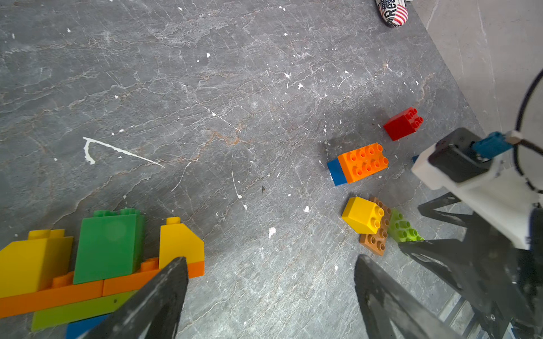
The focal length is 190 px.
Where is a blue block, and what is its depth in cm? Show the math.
Pixel: (336, 178)
Opposite edges: (332, 160), (341, 184)
Size in the image = √((341 - 332)² + (184 - 160)²) = 26 px
Actual size ≈ 3.1 cm
Distance from the camera = focal length · actual size / size in the image = 190 · 3.1 / 26 = 22.7 cm
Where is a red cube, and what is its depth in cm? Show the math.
Pixel: (404, 124)
Opposite edges: (398, 114), (409, 134)
Size in the image = √((409 - 398)² + (134 - 114)²) = 23 px
Actual size ≈ 3.4 cm
Distance from the camera = focal length · actual size / size in the image = 190 · 3.4 / 23 = 28.1 cm
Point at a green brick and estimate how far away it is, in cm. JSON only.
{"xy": [110, 247], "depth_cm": 12.9}
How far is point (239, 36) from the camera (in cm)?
26.4
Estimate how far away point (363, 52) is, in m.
0.370
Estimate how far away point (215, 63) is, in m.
0.238
